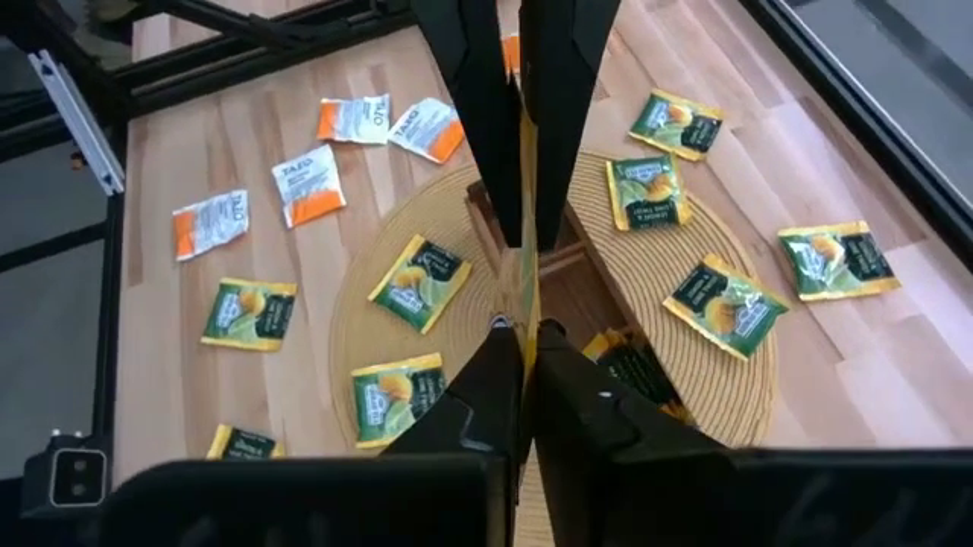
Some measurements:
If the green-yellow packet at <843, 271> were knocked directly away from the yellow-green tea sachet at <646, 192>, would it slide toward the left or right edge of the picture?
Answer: right
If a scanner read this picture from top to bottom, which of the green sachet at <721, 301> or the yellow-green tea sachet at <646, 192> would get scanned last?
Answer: the green sachet
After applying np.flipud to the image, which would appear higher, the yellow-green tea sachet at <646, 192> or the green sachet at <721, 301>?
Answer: the green sachet
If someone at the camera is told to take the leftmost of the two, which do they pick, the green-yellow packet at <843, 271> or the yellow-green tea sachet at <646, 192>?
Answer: the yellow-green tea sachet
